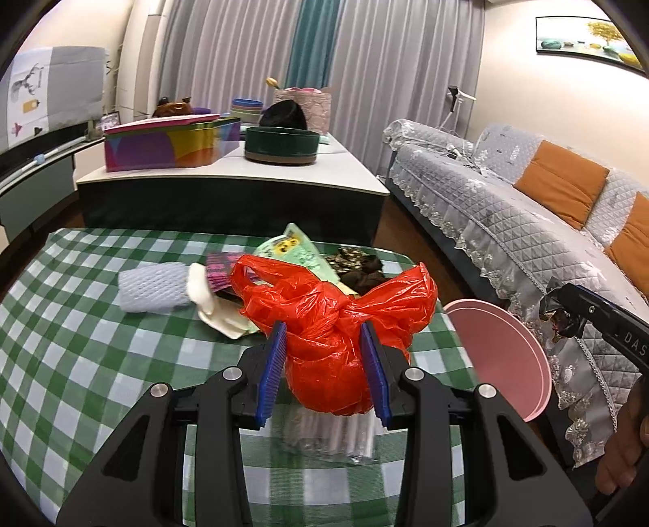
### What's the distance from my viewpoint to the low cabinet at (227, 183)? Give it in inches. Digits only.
13.2

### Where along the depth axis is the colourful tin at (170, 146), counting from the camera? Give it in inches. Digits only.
12.6

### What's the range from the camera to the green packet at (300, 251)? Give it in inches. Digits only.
11.0

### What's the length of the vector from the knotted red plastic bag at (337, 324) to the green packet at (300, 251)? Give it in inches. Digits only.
6.5

